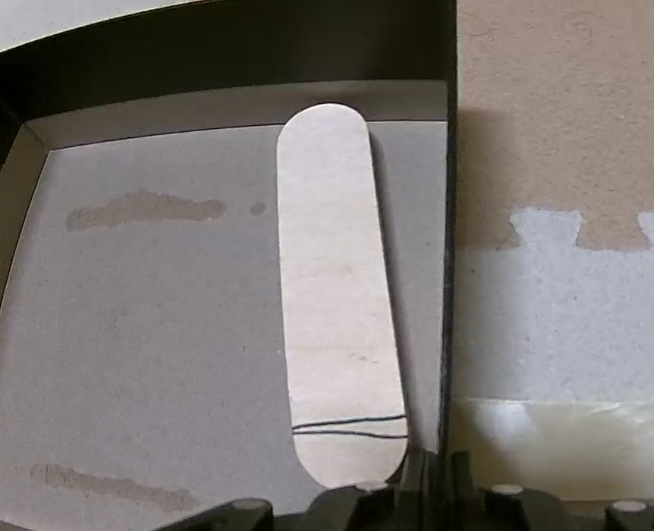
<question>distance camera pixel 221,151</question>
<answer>8.8 inches</answer>
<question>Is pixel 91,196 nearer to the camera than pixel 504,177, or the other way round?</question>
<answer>pixel 504,177</answer>
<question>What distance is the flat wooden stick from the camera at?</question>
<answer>6.9 inches</answer>
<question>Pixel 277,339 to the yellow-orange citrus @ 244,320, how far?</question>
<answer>not in view</answer>
